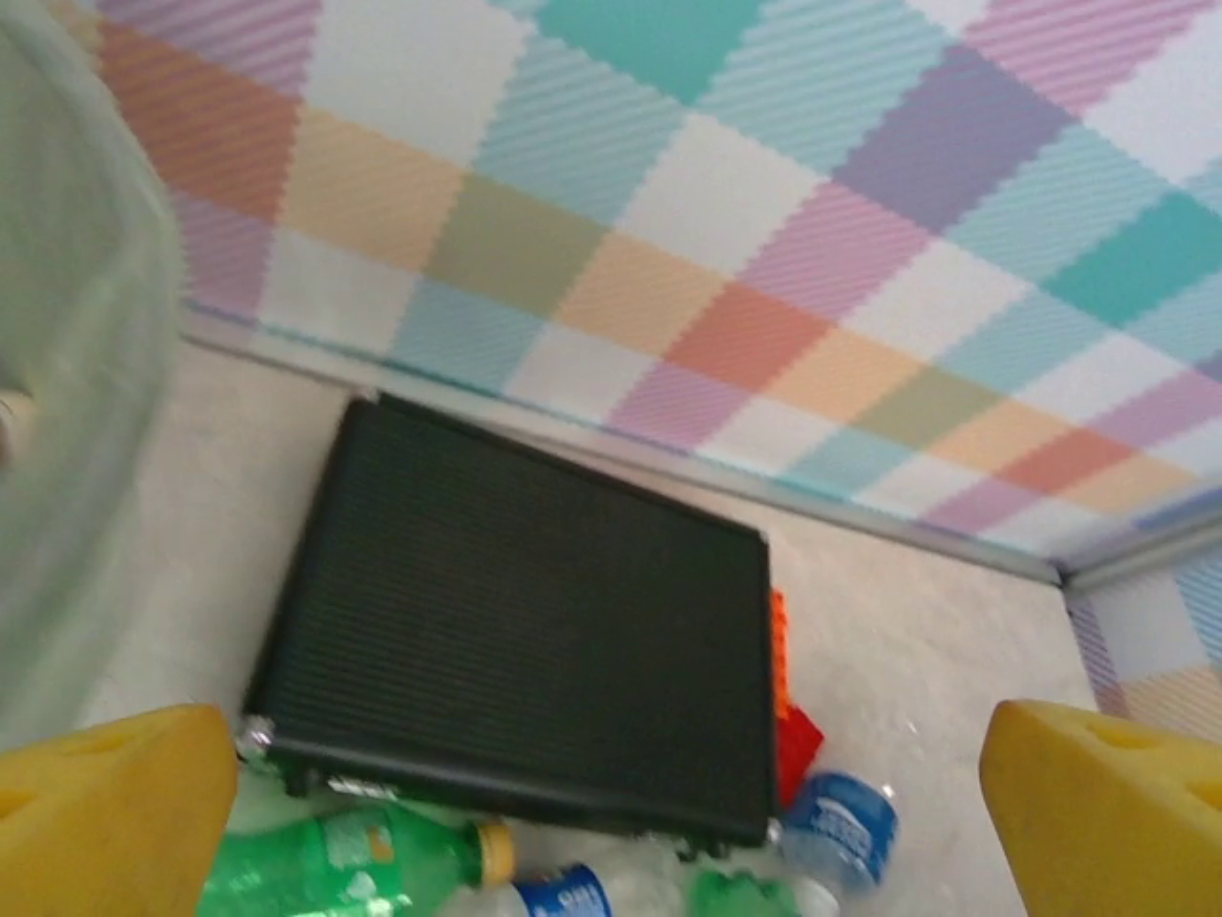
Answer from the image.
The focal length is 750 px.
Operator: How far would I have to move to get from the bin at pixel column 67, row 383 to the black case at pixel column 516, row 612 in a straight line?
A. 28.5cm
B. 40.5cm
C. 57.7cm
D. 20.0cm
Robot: A
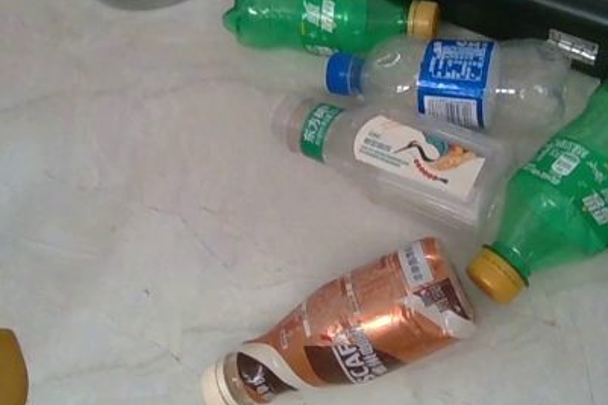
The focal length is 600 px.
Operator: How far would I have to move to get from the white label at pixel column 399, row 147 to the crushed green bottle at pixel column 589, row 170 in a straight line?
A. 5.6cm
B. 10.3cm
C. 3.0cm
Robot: B
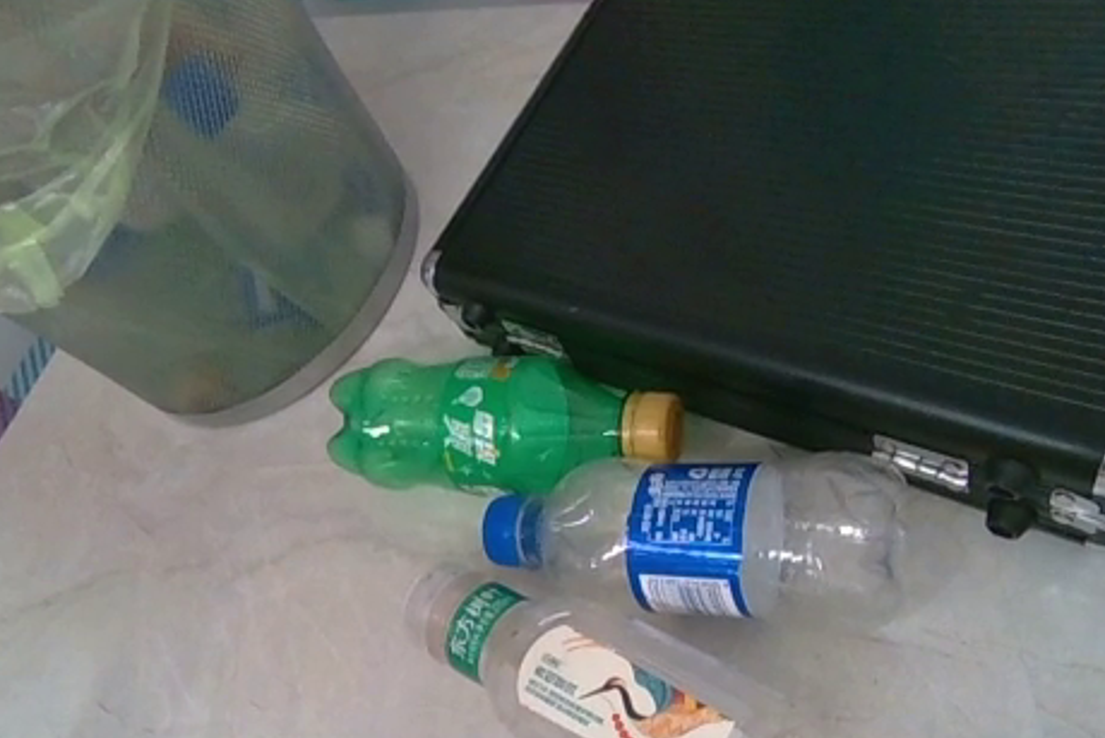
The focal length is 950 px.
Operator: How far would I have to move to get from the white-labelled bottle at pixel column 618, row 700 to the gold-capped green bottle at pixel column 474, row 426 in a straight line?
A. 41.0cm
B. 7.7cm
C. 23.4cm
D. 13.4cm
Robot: D
